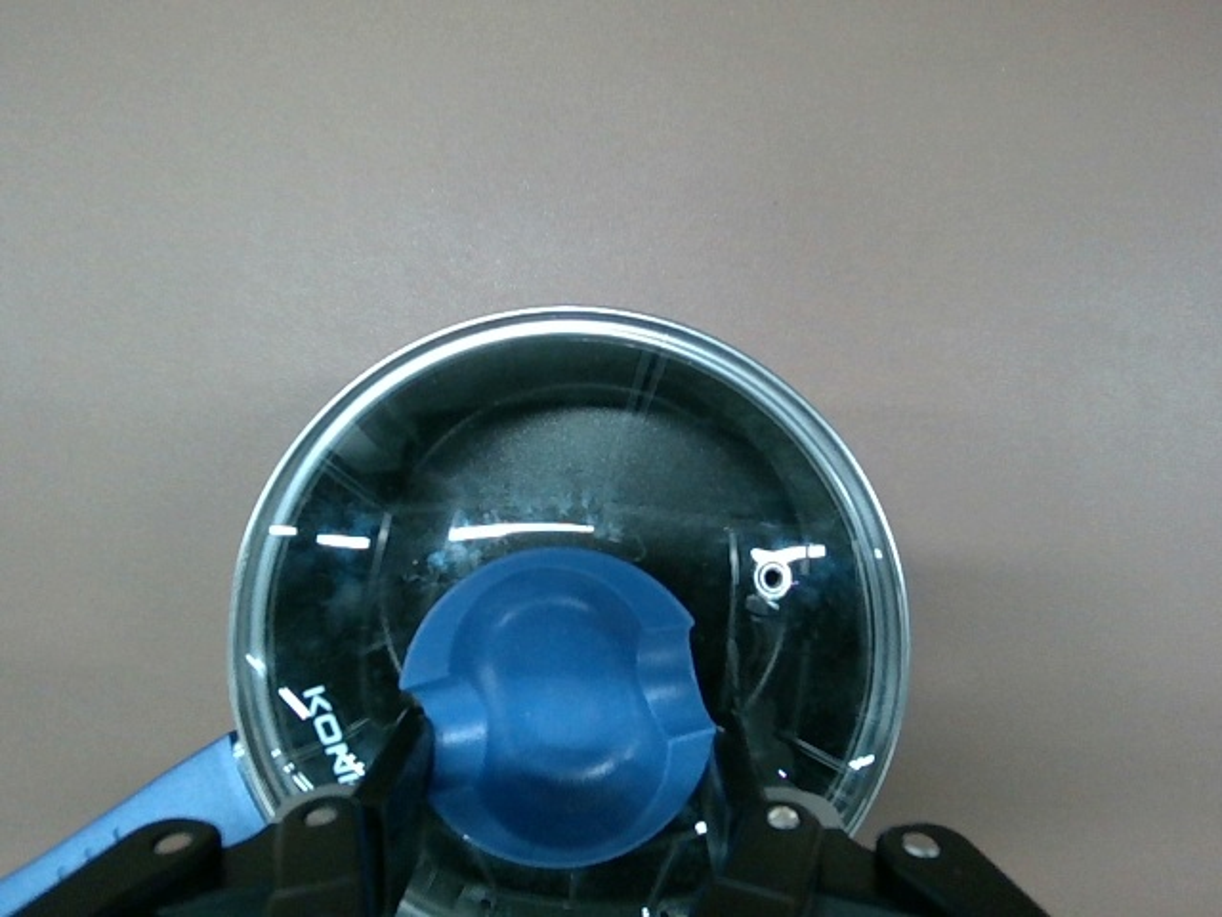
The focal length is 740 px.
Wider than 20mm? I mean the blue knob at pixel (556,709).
Yes

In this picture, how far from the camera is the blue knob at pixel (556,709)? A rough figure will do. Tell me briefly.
143mm from the camera.

